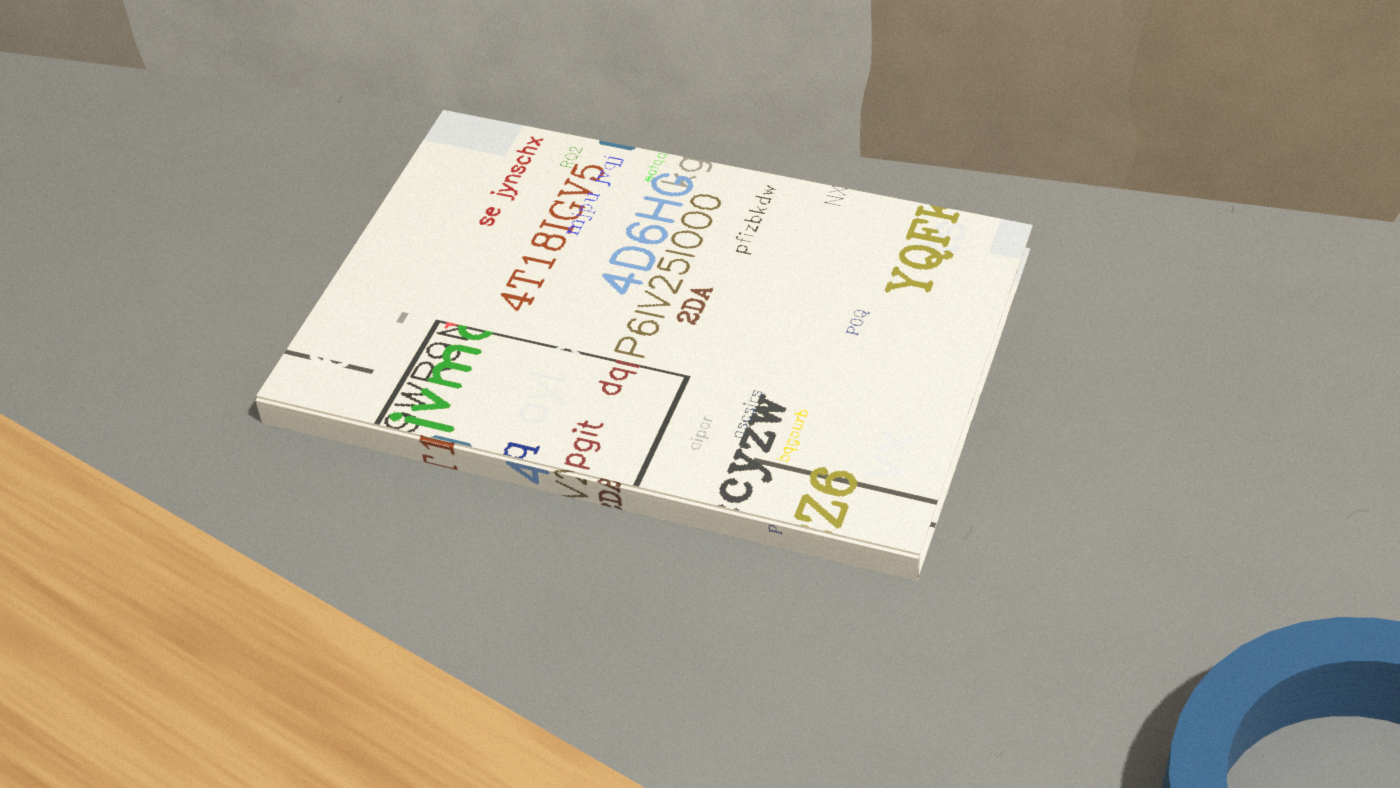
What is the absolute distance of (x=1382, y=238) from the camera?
0.65 metres

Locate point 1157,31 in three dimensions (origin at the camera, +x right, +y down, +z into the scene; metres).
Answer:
(0.192, -0.152, 0.877)

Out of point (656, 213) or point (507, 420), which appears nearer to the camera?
point (507, 420)

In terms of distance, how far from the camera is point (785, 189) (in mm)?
660

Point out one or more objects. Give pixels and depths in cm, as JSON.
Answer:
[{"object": "book", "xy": [662, 338], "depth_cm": 61.7}]

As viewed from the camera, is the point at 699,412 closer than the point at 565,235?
Yes

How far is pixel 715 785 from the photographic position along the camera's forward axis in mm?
524

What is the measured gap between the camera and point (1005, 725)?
1.749ft

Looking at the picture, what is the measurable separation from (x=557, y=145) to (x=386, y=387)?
0.12m

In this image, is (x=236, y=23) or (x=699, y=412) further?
(x=236, y=23)

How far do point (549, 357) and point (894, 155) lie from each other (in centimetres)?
38.4

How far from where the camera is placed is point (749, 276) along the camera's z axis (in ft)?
2.08

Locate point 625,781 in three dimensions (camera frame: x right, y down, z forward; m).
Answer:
(-0.019, 0.098, 0.526)

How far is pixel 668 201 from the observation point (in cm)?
65.8

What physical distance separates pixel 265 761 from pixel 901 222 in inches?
9.99

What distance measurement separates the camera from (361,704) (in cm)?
54.5

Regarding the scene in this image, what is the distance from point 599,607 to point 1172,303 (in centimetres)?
20.3

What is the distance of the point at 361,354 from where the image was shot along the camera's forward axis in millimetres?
617
